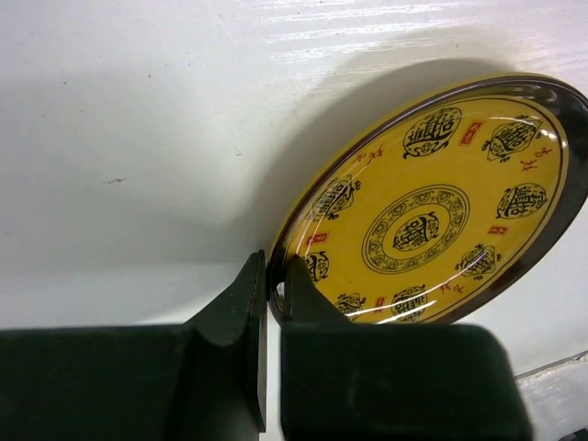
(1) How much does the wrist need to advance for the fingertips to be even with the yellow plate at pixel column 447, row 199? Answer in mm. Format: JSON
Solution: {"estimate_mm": 18}
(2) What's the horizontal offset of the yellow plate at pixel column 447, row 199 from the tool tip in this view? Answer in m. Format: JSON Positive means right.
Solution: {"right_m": 0.068}
